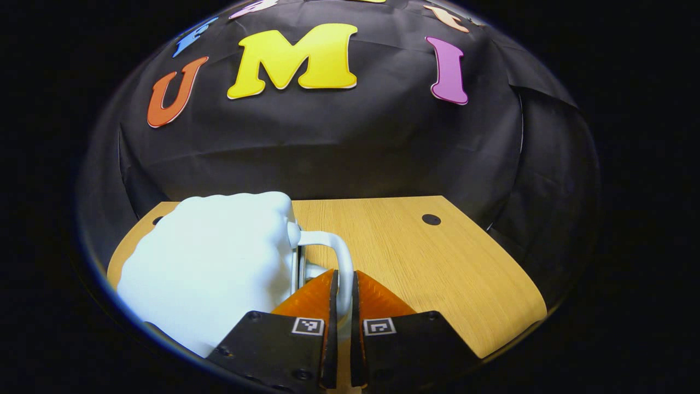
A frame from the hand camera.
Input: is the camera less than 90 centimetres away from the spot at (354, 183)
Return a boolean.
Output: true
Input: What's the additional depth of the spot at (261, 162) compared with the suitcase at (213, 268)?
Output: approx. 31.4 centimetres
Input: What's the distance from my viewpoint to the spot at (333, 226)?
Output: approx. 38.1 centimetres
Input: dist the suitcase at (213, 268) to the table at (437, 273)?
Output: approx. 32.6 centimetres
Input: What's the camera's distance to the table at (437, 273)?
Output: approx. 25.8 centimetres
Input: distance camera the spot at (411, 76)
Output: approx. 31.7 centimetres
